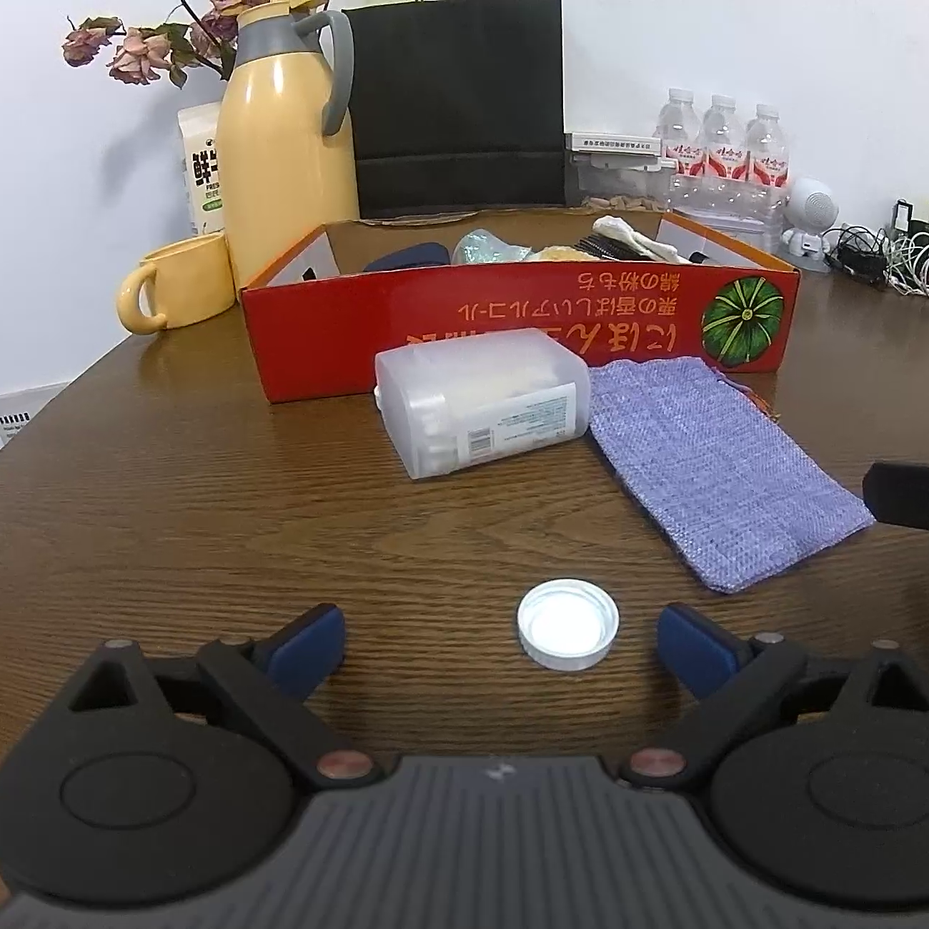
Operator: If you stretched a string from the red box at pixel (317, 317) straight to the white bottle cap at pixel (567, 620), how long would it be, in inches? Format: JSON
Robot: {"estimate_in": 8.0}
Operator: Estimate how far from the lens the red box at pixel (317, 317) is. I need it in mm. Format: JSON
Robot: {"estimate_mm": 261}
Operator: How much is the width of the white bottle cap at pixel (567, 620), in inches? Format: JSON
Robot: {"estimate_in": 1.2}
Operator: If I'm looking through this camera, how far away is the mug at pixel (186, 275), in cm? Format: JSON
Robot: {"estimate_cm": 41.8}
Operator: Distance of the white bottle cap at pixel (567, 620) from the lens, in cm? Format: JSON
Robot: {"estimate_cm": 15.6}
